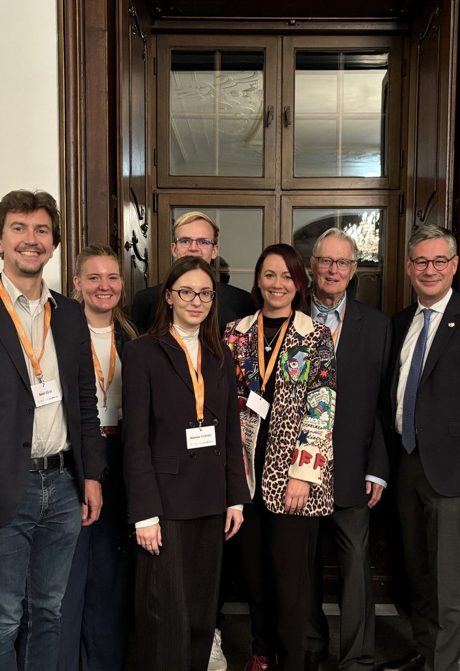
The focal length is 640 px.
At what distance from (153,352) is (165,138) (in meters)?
2.12

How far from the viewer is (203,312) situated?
2.17 m

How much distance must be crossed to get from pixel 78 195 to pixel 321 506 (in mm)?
1700

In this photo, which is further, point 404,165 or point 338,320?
point 404,165

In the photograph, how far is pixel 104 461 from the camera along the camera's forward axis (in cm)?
222

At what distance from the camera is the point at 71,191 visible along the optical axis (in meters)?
2.87

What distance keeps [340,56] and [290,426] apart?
260cm

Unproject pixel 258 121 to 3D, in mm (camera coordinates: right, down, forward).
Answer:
(170, -1292, 3914)

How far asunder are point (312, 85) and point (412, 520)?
8.62 ft

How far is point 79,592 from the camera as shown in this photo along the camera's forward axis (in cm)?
239

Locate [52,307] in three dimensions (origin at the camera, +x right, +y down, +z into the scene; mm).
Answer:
(-594, -93, 2142)

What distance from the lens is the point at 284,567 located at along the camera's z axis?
2.32 meters

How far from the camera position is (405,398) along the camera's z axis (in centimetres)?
257

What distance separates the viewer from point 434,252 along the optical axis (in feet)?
8.32

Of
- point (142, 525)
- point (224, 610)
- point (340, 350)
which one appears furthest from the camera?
point (224, 610)

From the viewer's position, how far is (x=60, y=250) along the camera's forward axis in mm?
2895

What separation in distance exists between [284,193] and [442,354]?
69.4 inches

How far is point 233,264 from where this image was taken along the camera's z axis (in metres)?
3.98

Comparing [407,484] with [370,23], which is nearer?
[407,484]

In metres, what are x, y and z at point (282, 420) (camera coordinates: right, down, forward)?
(0.19, 0.31, 2.29)

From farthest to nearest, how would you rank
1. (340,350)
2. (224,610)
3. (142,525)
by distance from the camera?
1. (224,610)
2. (340,350)
3. (142,525)

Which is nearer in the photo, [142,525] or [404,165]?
[142,525]

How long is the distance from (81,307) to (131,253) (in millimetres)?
1102
